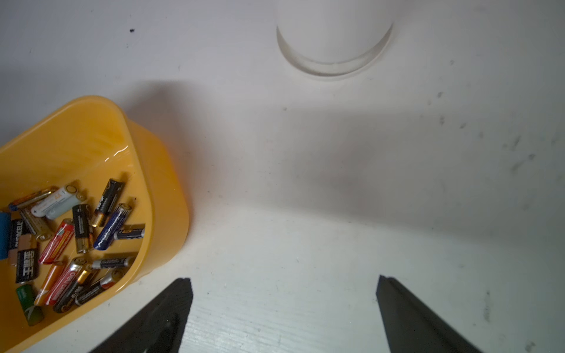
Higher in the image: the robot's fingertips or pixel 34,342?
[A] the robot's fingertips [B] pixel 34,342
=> A
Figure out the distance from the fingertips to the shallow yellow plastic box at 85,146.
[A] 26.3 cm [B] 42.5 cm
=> A
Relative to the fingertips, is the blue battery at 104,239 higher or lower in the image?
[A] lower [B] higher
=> B
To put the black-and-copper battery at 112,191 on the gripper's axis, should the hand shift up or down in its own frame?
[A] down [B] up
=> A
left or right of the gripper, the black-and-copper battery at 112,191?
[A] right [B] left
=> B
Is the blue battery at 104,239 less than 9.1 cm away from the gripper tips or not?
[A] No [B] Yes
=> A
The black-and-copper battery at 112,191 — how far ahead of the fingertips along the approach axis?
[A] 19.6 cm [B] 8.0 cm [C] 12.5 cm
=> C
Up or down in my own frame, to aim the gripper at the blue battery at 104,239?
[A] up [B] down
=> B
